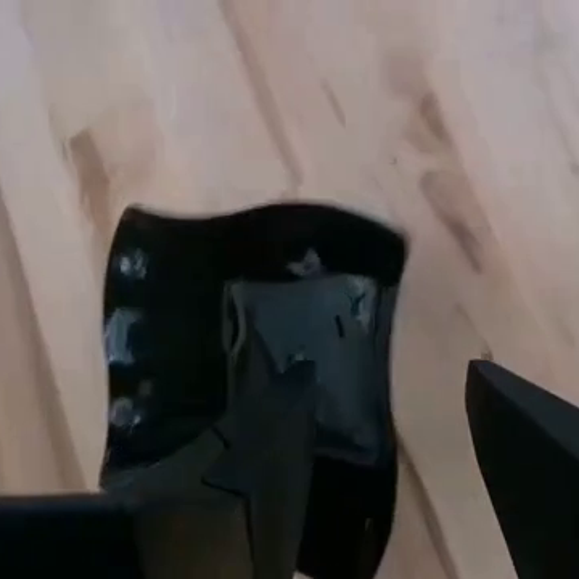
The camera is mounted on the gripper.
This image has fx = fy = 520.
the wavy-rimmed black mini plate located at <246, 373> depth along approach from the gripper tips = 1.9cm
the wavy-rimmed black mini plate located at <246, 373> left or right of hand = left
